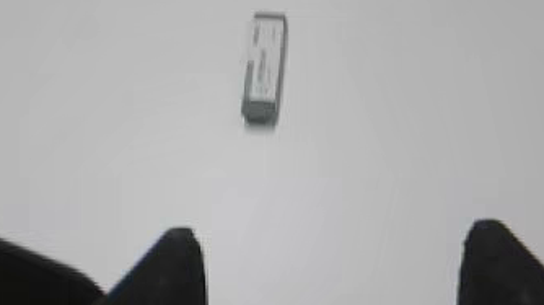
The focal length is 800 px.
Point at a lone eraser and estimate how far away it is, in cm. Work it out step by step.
Pixel: (266, 66)
Edge pixels: (258, 124), (271, 14)
Apparent size = sqrt((271 - 258)^2 + (124 - 14)^2) = 111 px
True size: about 5.4 cm
Depth = focal length * true size / apparent size = 800 * 5.4 / 111 = 38.9 cm
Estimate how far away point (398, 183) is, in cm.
35.1
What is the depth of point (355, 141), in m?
0.36
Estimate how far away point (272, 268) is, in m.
0.33
